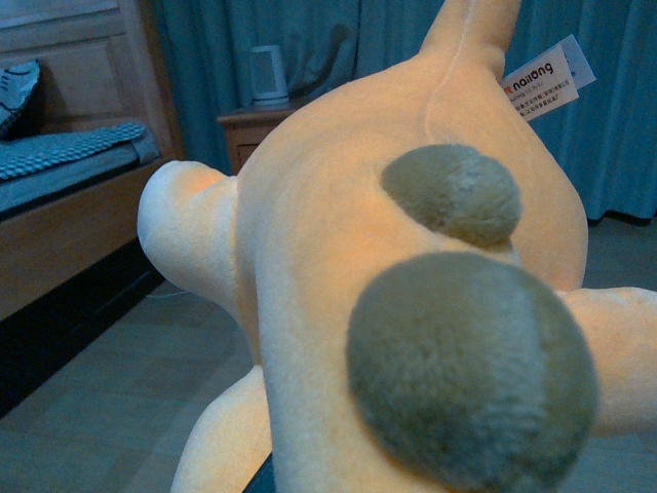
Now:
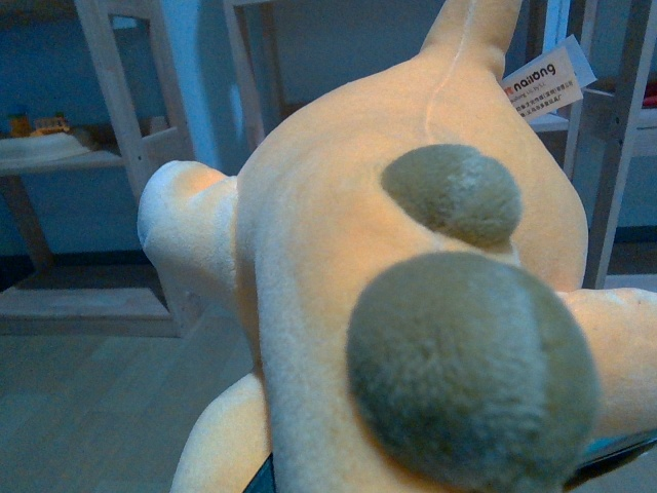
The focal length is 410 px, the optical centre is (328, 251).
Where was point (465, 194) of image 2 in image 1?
moved
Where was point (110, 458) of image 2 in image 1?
[110, 458]
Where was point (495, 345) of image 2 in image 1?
on the gripper
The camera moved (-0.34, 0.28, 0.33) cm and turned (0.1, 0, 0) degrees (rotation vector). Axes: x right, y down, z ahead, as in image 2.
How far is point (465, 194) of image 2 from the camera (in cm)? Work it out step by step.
Match in image 1: it moved, so can't triangulate
Depth ≈ 6.6 cm
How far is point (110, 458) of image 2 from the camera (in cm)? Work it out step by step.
Match in image 1: (110, 458)
Lens distortion: small
With the camera's turn undone = (110, 458) rotated by (-0.1, 0, 0) degrees = (110, 459)
Disparity in y = 459 − 458 = 1 px, too small to triangulate
Depth ≈ 75.3 cm
